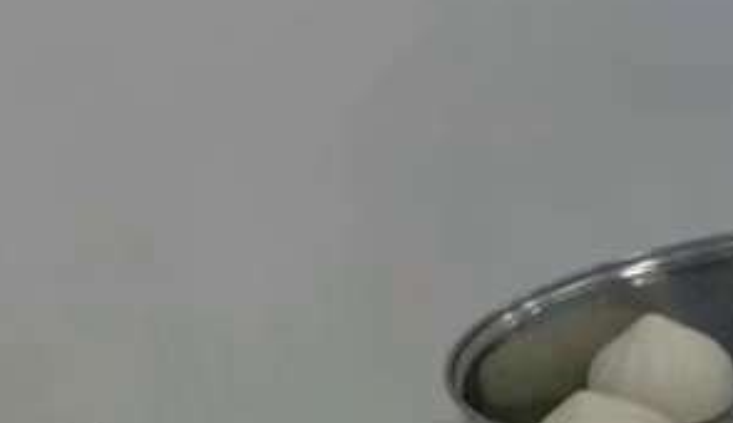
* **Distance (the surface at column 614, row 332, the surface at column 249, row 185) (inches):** 12.2
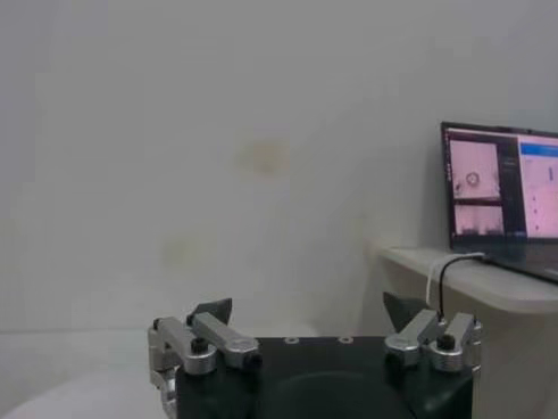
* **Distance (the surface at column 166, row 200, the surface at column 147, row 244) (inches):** 3.4
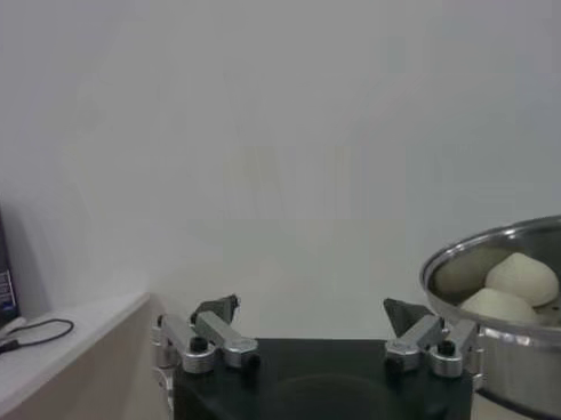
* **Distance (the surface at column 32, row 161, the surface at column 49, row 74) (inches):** 6.9
